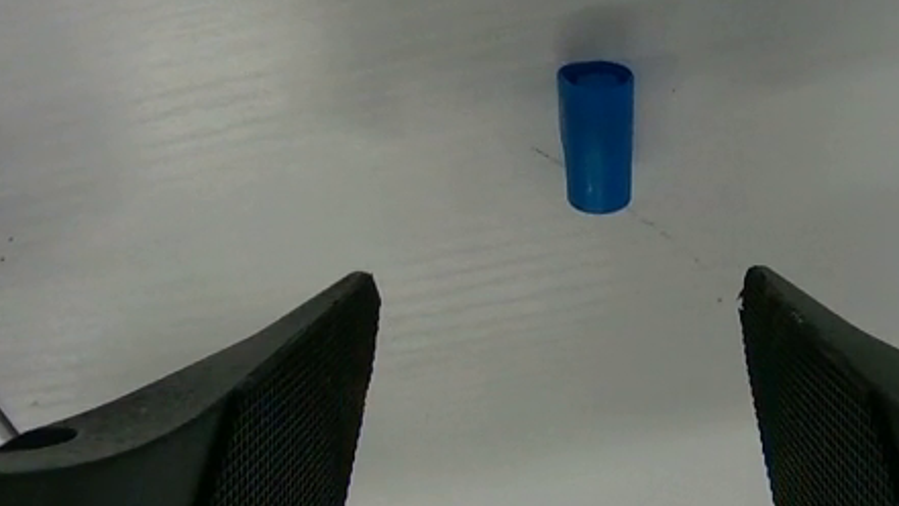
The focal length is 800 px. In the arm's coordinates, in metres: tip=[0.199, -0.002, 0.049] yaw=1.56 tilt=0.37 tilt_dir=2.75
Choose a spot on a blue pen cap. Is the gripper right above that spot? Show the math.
Blue pen cap: pixel (598, 90)
Going straight down, the gripper lands at: (526, 165)
Error right in the picture ≈ 0.014 m
Error up in the picture ≈ 0.024 m
Picture right, in the arm's axes = (cos(yaw), sin(yaw)) = (cos(1.56), sin(1.56)) = (0.011, 1.000)
Picture up, in the arm's axes = (-sin(yaw), cos(yaw)) = (-1.000, 0.011)
Move = error right × picture right + error up × picture up = 0.014 × (0.011, 1.000) + 0.024 × (-1.000, 0.011) = (-0.024, 0.014) m
Goal = tip + move = (0.199, -0.002) + (-0.024, 0.014) = (0.175, 0.012) m
Distance to move = √((-0.024)² + 0.014²) = 0.028 m
Lined up (within 0.02 m)? 0.028 ≥ 0.02, so no
